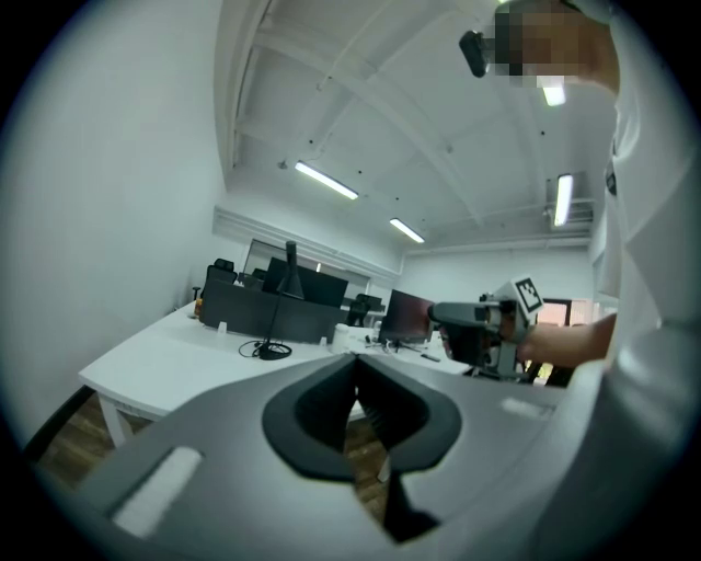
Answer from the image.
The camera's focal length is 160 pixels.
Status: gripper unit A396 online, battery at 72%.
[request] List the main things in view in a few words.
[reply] Desk, monitors, ceiling lights, office chairs, person, grippers
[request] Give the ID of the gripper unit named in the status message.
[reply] The gripper unit's ID is A396.
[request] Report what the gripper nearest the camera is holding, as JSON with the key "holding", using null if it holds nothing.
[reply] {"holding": null}
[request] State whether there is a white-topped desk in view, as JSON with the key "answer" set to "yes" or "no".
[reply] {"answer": "yes"}
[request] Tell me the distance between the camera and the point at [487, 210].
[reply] roughly 9.6 ft
